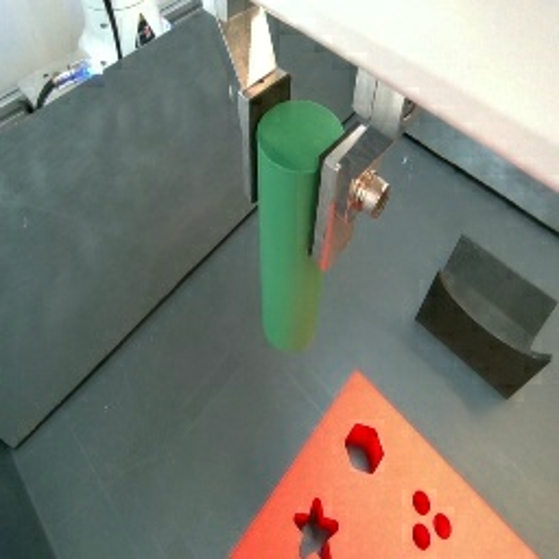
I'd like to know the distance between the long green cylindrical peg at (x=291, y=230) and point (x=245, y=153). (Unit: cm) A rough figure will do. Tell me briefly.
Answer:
3 centimeters
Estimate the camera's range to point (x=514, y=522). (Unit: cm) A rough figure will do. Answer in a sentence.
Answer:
Its depth is about 33 centimeters.
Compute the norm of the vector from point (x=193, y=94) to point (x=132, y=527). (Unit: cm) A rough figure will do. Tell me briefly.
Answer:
About 38 centimeters apart.
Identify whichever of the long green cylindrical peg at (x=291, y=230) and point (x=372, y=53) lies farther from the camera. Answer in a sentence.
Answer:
I think the long green cylindrical peg at (x=291, y=230).
